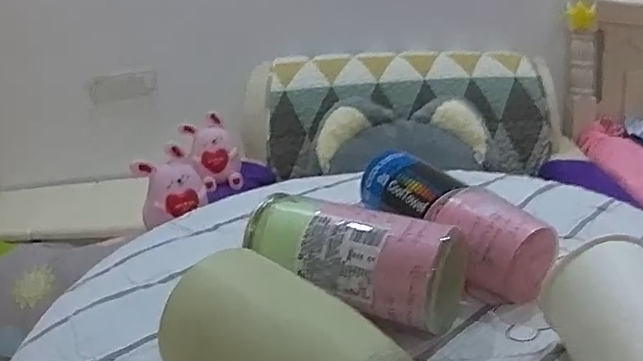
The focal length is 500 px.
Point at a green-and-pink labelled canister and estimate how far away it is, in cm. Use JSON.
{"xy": [356, 260], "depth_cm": 27.9}
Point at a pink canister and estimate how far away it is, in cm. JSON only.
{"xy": [490, 243], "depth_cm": 29.9}
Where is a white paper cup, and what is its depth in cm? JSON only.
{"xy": [620, 337], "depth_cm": 18.8}
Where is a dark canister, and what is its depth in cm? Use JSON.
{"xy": [409, 182], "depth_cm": 37.7}
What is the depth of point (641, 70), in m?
1.088
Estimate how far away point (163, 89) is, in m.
1.362
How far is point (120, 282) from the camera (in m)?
0.377
